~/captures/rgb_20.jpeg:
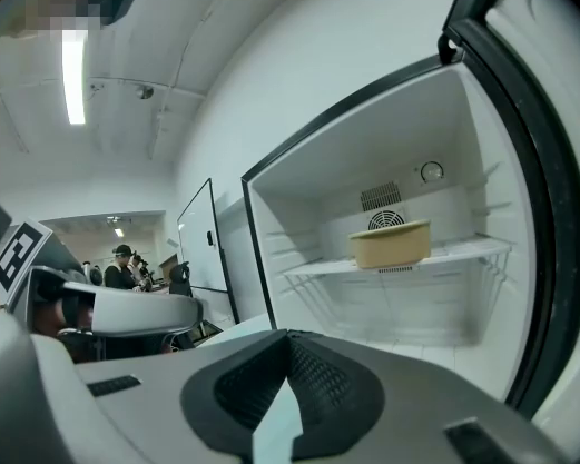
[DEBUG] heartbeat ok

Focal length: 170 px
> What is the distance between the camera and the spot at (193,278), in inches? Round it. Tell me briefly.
Somewhere near 68 in.
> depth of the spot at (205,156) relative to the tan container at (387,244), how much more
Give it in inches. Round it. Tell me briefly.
About 56 in.
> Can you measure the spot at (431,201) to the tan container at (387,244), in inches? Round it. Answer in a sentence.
The distance is about 8 in.
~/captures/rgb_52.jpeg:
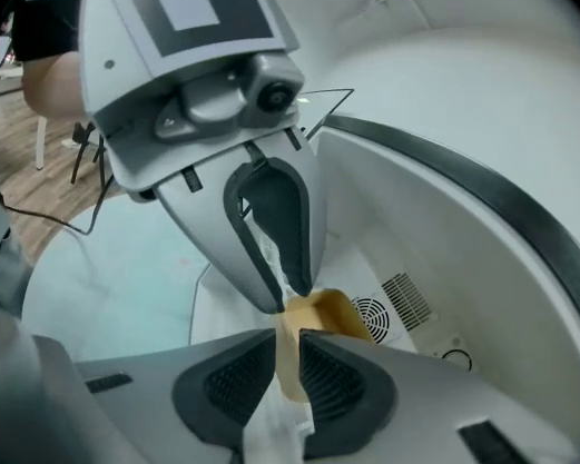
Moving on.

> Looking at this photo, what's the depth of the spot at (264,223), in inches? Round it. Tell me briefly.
Roughly 6 in.
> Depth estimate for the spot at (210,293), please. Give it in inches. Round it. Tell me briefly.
14 in or so.
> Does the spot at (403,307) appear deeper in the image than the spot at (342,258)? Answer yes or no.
no
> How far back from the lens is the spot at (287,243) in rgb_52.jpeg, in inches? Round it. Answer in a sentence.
It's roughly 5 in from the lens.
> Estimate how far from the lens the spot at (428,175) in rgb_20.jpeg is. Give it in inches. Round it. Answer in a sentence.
It's about 11 in away.
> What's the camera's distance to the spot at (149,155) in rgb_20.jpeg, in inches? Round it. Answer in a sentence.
The camera is 97 in from the spot at (149,155) in rgb_20.jpeg.
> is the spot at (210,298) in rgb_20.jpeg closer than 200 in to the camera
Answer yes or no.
yes
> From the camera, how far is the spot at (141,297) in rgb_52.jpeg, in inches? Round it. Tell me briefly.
Estimated at 11 in.
